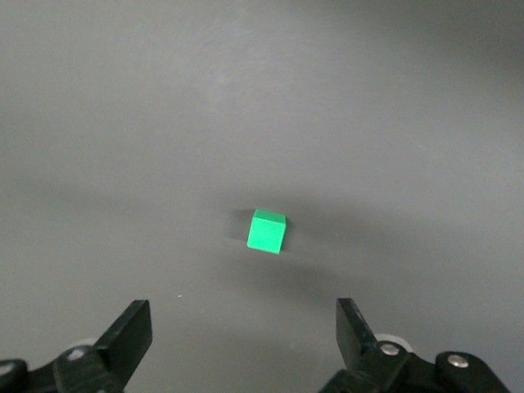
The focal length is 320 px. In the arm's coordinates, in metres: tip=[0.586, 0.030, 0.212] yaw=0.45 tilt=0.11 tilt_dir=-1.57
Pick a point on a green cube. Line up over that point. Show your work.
Green cube: at (268, 232)
Spot straight below the gripper: (263, 225)
Offset right in the picture ≈ 0.005 m
Offset up in the picture ≈ -0.007 m
Picture right, in the arm's axes = (cos(yaw), sin(yaw)) = (cos(0.45), sin(0.45)) = (0.900, 0.435)
Picture up, in the arm's axes = (-sin(yaw), cos(yaw)) = (-0.435, 0.900)
Move = offset right · picture right + offset up · picture up = 0.005 · (0.900, 0.435) + (-0.007) · (-0.435, 0.900) = (0.008, -0.004) m
New position = tip + move = (0.586, 0.030) + (0.008, -0.004) = (0.594, 0.026) m
Length of the move = √(0.008² + (-0.004)²) = 0.009 m
Already lined up (within 0.02 m)? 0.009 < 0.02, so yes
